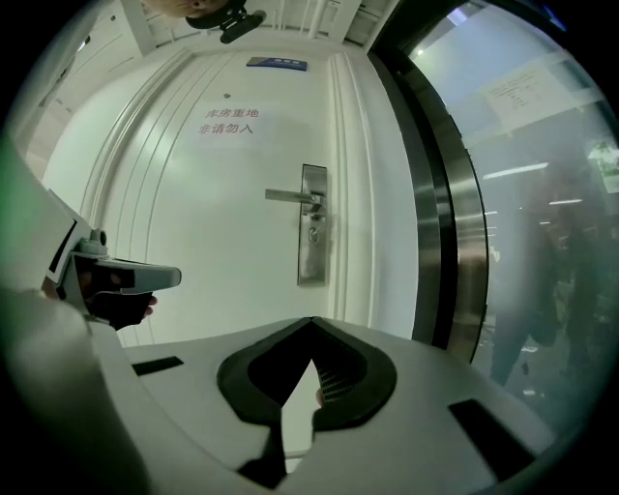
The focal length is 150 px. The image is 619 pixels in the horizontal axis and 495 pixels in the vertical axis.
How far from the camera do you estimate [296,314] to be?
35.0cm

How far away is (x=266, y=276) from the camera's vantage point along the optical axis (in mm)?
346

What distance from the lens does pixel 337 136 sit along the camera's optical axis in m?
0.386

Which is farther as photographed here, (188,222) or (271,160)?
(271,160)

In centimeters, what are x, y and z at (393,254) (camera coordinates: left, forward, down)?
(-23.2, 38.1, 2.4)

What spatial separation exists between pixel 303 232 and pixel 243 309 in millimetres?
245

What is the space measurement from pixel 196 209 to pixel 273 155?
0.256m

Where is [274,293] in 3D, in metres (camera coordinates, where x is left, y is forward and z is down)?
(0.091, 0.346, 0.117)

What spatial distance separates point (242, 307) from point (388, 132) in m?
0.753

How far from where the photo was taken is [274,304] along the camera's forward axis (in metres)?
0.343

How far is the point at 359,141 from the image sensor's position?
380 mm

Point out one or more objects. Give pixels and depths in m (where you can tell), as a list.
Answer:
- lock plate [311, 259]: 0.364 m
- glass wall [542, 241]
- lever handle [290, 197]: 0.309 m
- door [193, 241]: 0.311 m

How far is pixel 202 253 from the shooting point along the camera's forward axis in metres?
0.315

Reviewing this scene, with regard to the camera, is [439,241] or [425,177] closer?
[439,241]

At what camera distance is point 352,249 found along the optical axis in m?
0.355

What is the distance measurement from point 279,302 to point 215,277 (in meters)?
0.170

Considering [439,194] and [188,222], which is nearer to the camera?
[188,222]

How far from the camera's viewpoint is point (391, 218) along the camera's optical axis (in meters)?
0.390
